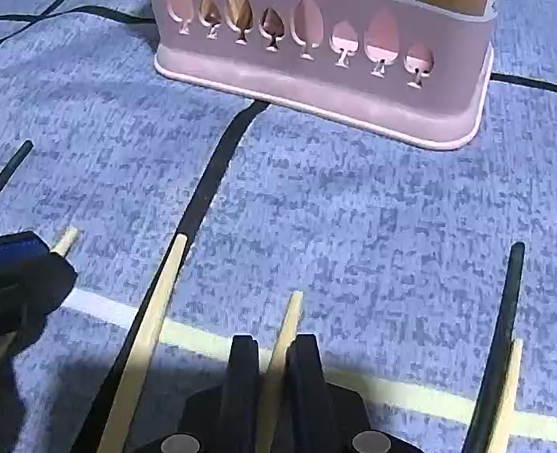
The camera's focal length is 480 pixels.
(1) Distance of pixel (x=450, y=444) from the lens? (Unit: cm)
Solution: about 10.9 centimeters
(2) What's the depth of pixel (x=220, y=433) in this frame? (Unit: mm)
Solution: about 81 millimeters
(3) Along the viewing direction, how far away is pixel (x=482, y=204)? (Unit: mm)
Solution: about 153 millimeters
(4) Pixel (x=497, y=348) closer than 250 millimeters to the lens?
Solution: yes
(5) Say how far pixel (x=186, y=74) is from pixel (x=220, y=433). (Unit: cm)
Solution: about 16.0 centimeters
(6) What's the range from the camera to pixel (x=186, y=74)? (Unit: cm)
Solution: about 20.0 centimeters
